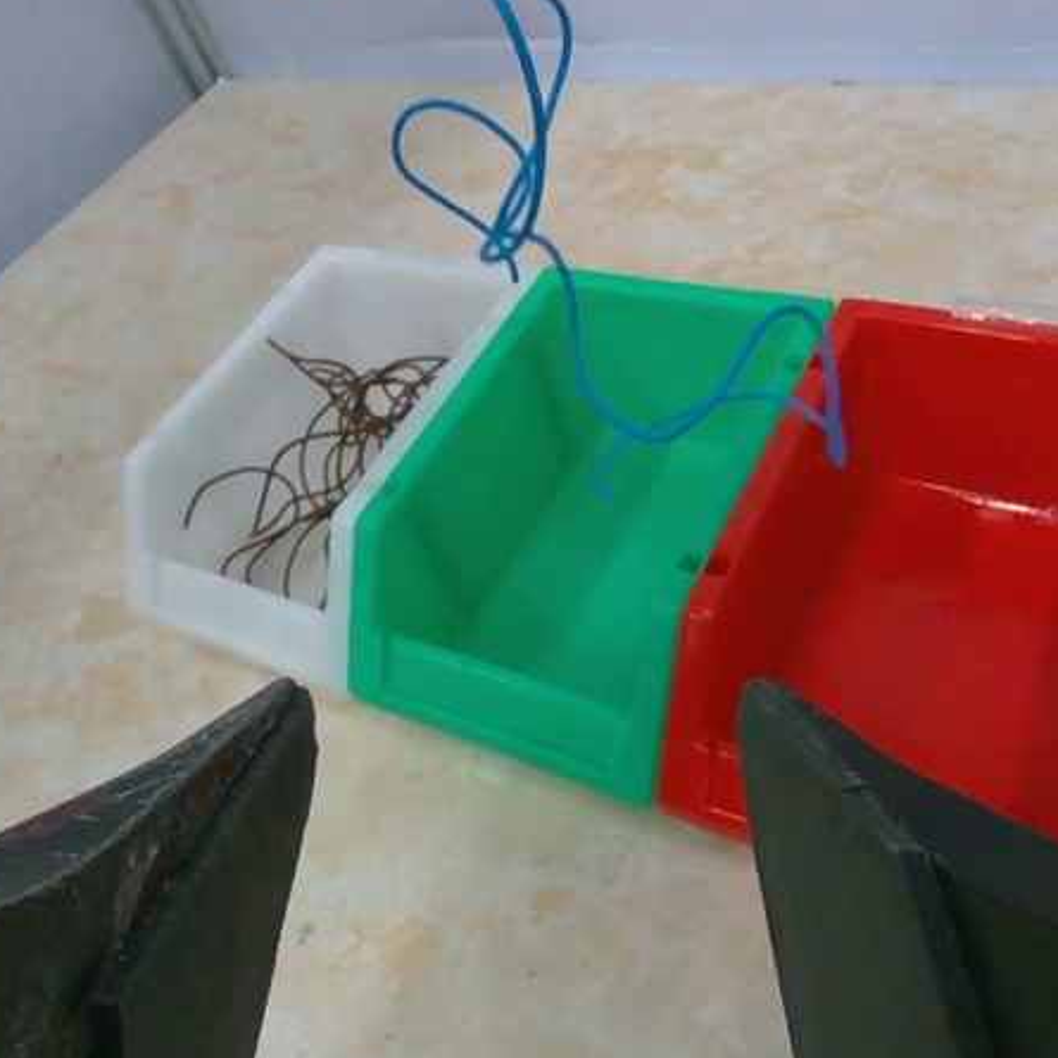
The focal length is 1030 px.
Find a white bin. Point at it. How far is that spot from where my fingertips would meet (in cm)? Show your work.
Where the fingertips would meet: pixel (529, 698), depth ≈ 14.9 cm
White bin: pixel (369, 305), depth ≈ 46.9 cm
Ahead = object depth - fingertip depth = 46.9 - 14.9 = 32.0 cm
Right of the fingertips ≈ -8.2 cm
Down from the fingertips ≈ -13.5 cm
Total distance = sqrt(ahead^2 + right^2 + down^2) = sqrt(32.0^2 + (-8.2)^2 + (-13.5)^2) = 35.7 cm
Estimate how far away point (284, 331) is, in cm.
44.8
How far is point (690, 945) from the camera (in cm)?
31.2
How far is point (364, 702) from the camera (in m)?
0.401
